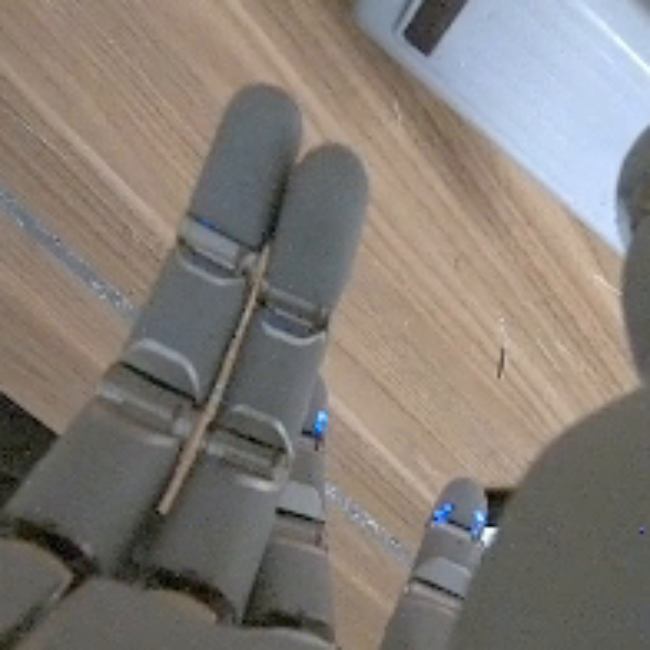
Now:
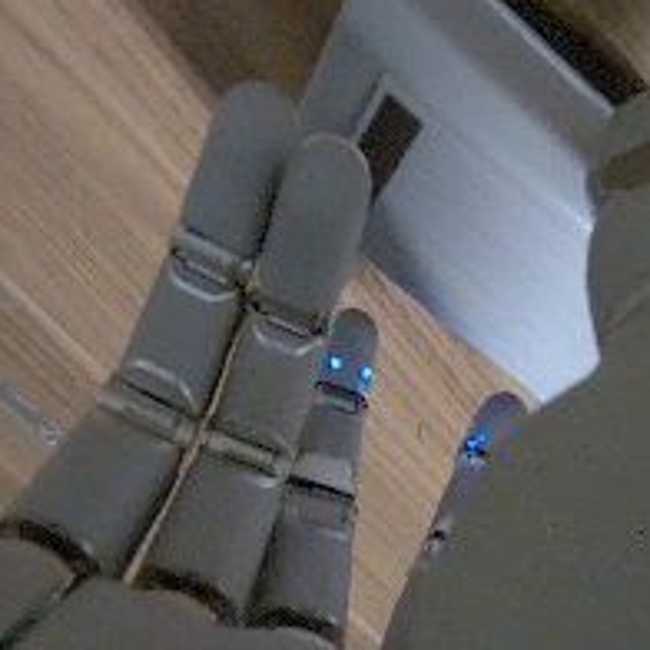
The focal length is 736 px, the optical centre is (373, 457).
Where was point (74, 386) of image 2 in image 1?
[130, 238]
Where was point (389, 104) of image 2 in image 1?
out of view
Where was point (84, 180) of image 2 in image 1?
[156, 29]
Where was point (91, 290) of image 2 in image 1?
[154, 139]
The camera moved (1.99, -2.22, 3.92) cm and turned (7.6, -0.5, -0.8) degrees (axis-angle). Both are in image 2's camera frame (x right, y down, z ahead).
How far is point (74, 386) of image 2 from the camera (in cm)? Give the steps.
Same point in image 1: (130, 238)
Lens distortion: small, but non-square pixels can throw off triangulation
Depth by eye: about 33.0 cm
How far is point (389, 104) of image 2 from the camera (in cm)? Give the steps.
Same point in image 1: out of view, so can't triangulate
Depth by eye: about 13.3 cm
